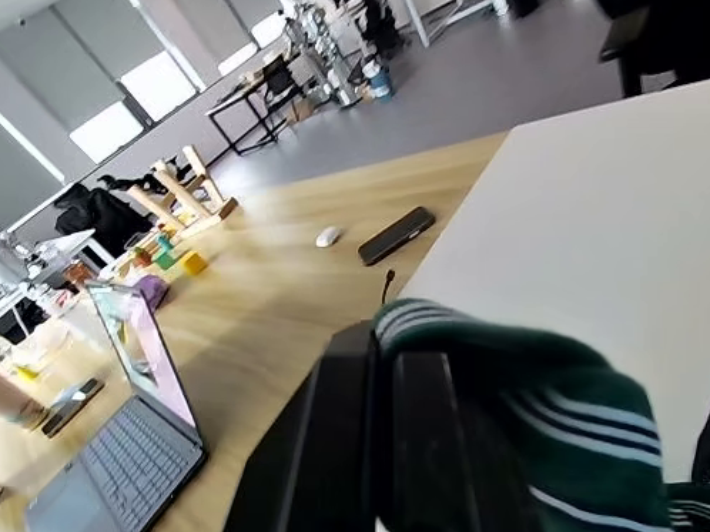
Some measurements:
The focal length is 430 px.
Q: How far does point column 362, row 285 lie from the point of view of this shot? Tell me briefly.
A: Roughly 672 mm.
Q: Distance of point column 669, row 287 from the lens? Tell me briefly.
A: Looks like 395 mm.
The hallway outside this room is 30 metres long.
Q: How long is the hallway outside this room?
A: The hallway is 30 metres long.
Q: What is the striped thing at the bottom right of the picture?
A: A piece of dark green fabric
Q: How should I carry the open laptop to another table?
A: Close the lid gently and carry it with both hands supporting the base.
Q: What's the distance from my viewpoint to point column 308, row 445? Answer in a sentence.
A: The depth is 64 mm.
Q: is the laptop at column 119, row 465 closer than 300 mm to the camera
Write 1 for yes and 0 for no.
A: 0
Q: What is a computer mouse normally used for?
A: It is used to move the pointer and click on things on a computer screen.
